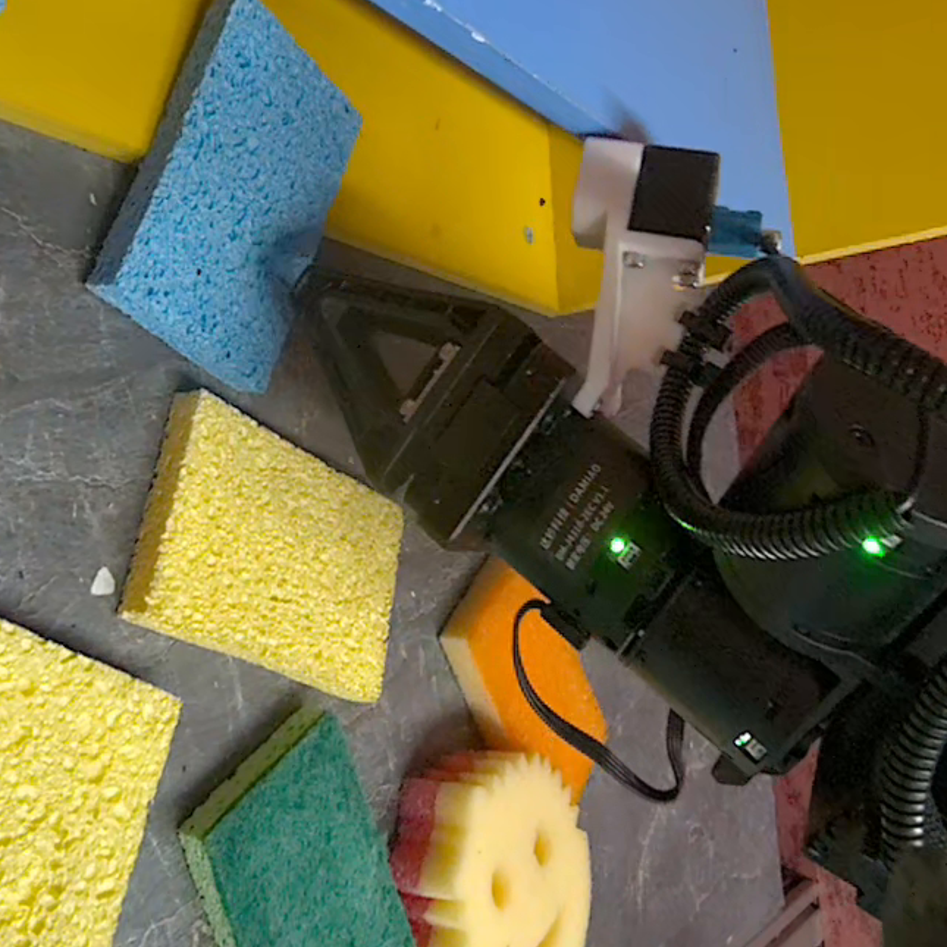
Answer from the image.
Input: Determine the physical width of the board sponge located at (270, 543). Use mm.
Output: It's about 75 mm across.
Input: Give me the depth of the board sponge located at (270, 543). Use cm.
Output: Approximately 36.2 cm.
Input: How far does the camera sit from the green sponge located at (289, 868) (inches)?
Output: Depth: 13.5 in.
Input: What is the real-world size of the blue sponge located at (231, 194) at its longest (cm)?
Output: Approximately 12.5 cm.
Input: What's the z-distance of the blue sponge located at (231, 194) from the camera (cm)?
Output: Around 36.0 cm.
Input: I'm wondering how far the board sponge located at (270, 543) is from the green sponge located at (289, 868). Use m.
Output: 0.103 m or so.
